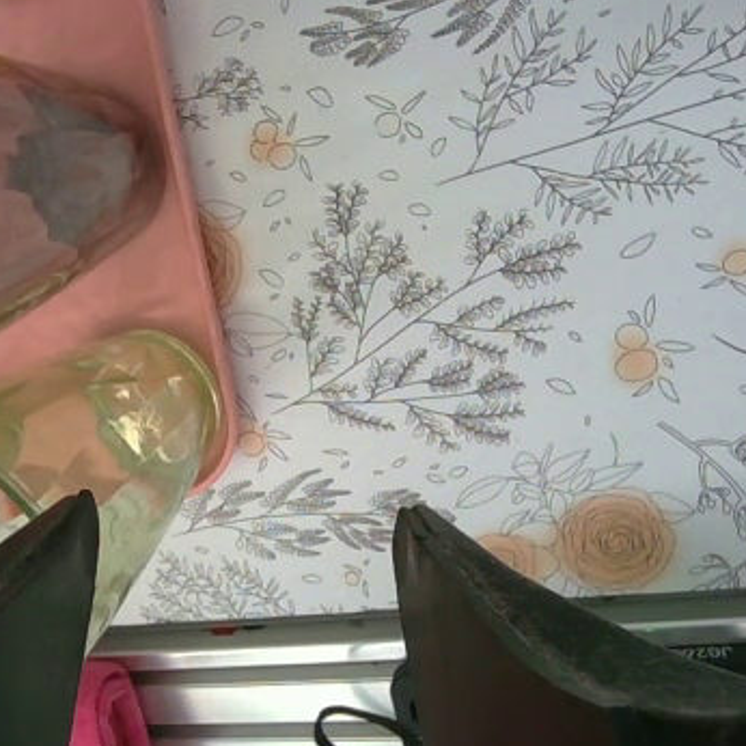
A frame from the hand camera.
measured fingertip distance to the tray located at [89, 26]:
210 millimeters
